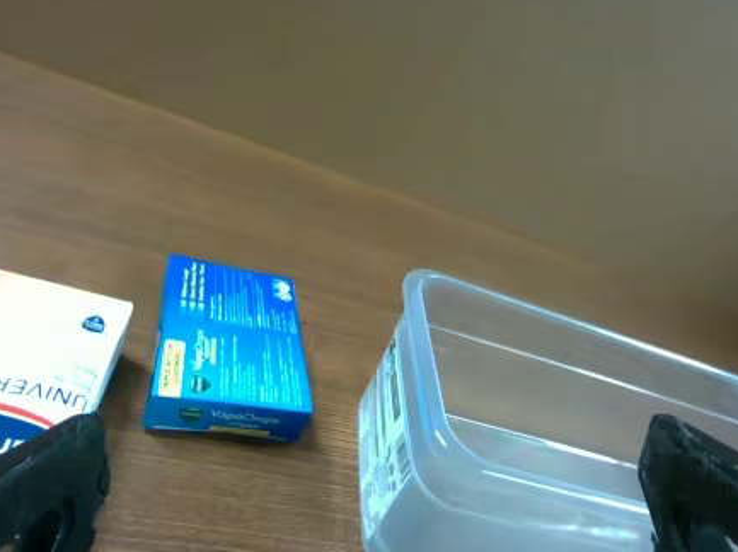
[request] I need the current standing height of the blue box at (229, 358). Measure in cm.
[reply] 3.4 cm
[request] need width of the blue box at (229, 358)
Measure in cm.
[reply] 7.9 cm
